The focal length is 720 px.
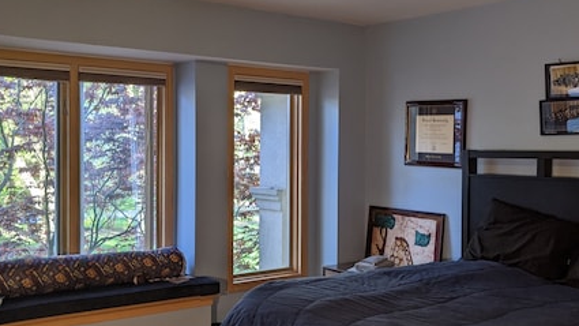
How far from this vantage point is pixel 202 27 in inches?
186

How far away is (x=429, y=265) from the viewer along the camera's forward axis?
4089 millimetres

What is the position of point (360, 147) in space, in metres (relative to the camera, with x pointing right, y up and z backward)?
(0.56, 0.12, -5.64)

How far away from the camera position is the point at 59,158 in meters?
4.62

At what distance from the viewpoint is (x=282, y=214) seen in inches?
220

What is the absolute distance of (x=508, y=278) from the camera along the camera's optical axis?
12.6 feet

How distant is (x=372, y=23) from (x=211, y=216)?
192 centimetres

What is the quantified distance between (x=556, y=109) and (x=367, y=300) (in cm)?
201

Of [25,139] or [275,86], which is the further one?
[275,86]

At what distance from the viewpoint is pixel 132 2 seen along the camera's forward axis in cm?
441

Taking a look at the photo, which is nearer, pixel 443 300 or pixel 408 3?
pixel 443 300

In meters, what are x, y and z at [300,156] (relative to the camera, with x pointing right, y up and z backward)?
(0.09, 0.05, -5.60)

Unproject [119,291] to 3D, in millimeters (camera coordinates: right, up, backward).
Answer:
(-1051, -791, -4395)

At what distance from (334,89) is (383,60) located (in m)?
0.43

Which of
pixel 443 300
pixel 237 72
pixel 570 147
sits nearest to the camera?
pixel 443 300

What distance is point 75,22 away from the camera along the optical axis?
13.7 ft

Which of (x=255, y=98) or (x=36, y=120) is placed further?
(x=255, y=98)

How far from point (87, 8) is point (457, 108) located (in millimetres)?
2509

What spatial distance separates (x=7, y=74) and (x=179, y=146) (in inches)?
49.2

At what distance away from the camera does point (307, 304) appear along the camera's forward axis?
3.06 m

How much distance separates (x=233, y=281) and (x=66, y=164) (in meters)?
1.47

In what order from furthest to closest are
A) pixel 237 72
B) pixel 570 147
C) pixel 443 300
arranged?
1. pixel 237 72
2. pixel 570 147
3. pixel 443 300

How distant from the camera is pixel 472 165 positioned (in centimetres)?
478
